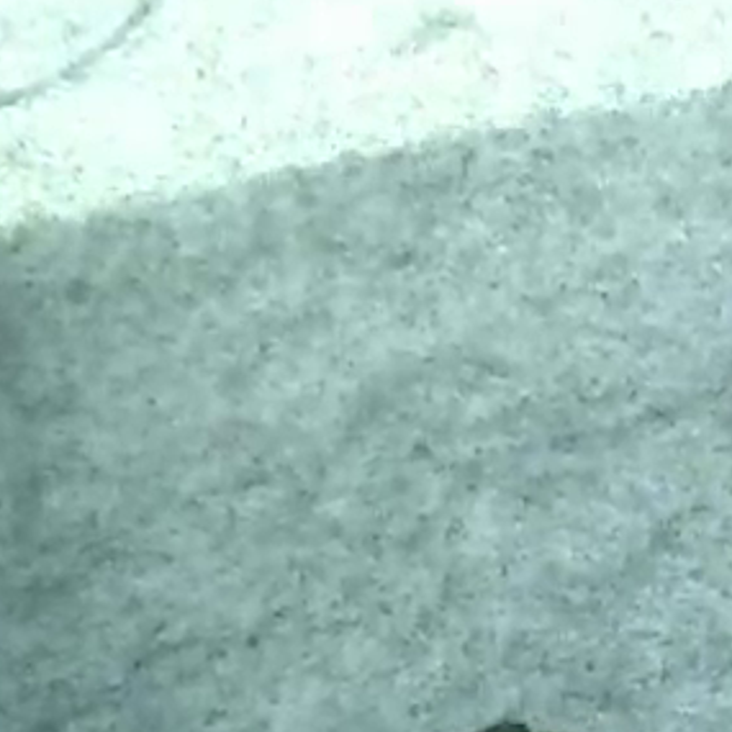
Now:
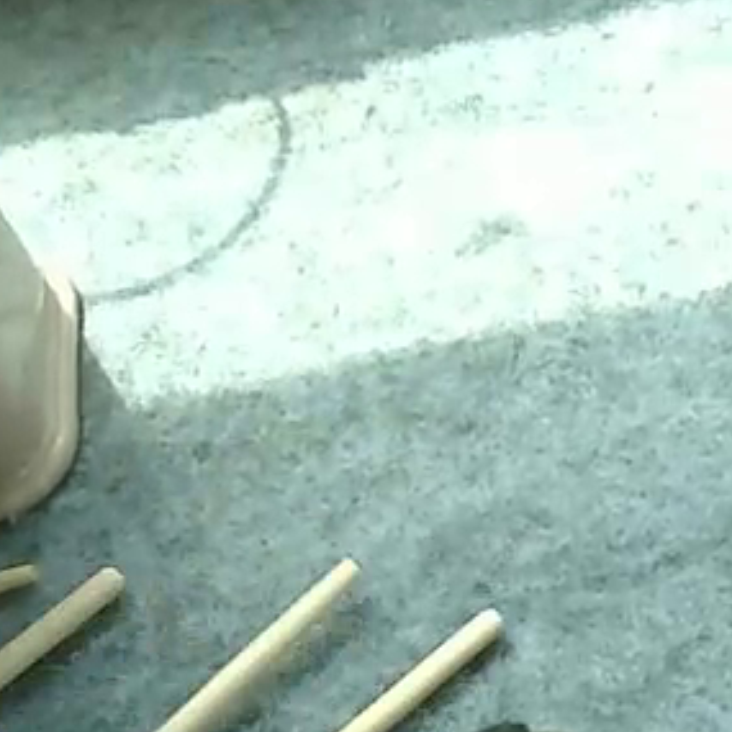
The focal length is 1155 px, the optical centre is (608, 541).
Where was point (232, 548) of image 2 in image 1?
[111, 409]
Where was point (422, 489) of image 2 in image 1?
[348, 333]
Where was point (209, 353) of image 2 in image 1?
[86, 175]
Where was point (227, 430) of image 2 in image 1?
[107, 267]
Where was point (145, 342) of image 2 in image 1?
[8, 163]
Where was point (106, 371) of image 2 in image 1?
out of view
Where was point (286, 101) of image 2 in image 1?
out of view
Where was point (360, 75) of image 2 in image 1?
out of view
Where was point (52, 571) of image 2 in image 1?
out of view
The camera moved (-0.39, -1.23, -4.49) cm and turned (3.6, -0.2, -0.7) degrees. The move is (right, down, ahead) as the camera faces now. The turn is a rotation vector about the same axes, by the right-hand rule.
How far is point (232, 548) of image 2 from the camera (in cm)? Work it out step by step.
In image 1: (111, 409)
Lens distortion: small
With the camera's turn undone = (111, 409) rotated by (-3.6, 0.2, 0.7) degrees = (120, 476)
Parallax in x = 120 - 232 = -112 px
Pixels from centre = 120 - 608 = -488 px
Depth = (focal length * move right - pixels from centre * move ahead) / parallax = (1155 * (-0.39) - (-488) * (-4.49)) / (-112) = (-450.45 - 2191.12) / (-112) = -2641.57 / (-112) = 23.6 cm
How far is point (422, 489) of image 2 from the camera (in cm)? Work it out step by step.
In image 1: (348, 333)
Lens distortion: small
With the camera's turn undone = (348, 333) rotated by (-3.6, 0.2, 0.7) degrees = (357, 404)
Parallax in y = 404 - 489 = -85 px
Pixels from centre = 404 - 541 = -137 px
Depth = (focal length * move down - pixels from centre * move ahead) / parallax = (1155 * (-1.23) - (-137) * (-4.49)) / (-85) = (-1420.65 - 615.13) / (-85) = -2035.78 / (-85) = 24.0 cm
